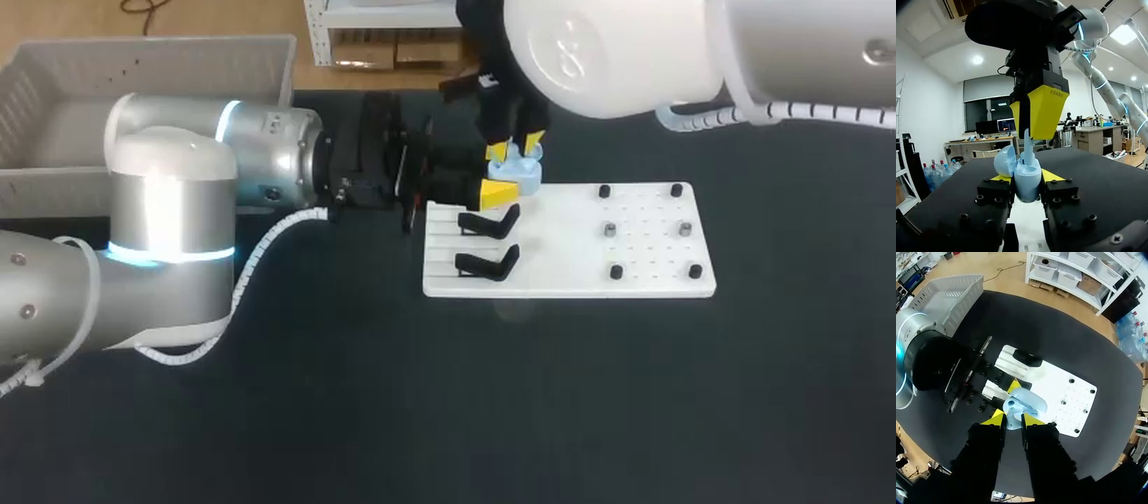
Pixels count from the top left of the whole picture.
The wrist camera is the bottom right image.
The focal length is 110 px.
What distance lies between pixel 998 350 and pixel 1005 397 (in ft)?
0.400

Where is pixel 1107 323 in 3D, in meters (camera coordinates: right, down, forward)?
(1.329, -0.818, 1.177)

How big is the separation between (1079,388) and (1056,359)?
0.337ft

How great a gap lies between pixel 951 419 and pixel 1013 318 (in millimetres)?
341

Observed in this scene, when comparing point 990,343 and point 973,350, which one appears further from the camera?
point 990,343

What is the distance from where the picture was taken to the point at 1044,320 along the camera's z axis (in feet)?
0.976

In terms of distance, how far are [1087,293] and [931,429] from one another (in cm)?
200.7

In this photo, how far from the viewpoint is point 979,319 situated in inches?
11.32

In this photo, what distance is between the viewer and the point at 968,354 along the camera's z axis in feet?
0.448

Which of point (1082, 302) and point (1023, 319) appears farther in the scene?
point (1082, 302)

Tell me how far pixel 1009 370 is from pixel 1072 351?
0.614 ft

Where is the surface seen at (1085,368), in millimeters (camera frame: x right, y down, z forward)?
(187, -26, 289)

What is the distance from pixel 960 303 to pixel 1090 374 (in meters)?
0.433

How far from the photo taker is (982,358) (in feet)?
0.460

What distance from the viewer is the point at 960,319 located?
0.897ft

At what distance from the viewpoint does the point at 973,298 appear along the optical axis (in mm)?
270

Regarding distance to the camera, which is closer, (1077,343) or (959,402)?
(959,402)

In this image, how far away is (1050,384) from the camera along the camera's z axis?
0.272 metres

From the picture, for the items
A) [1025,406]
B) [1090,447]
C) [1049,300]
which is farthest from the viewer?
[1049,300]

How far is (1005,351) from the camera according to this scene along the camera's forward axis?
0.274 m

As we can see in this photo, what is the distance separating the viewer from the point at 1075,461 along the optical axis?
0.260 meters

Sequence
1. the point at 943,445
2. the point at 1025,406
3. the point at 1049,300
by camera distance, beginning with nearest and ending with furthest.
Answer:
the point at 1025,406, the point at 943,445, the point at 1049,300

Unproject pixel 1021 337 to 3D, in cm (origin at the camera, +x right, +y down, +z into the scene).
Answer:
(-0.2, -10.9, 28.8)
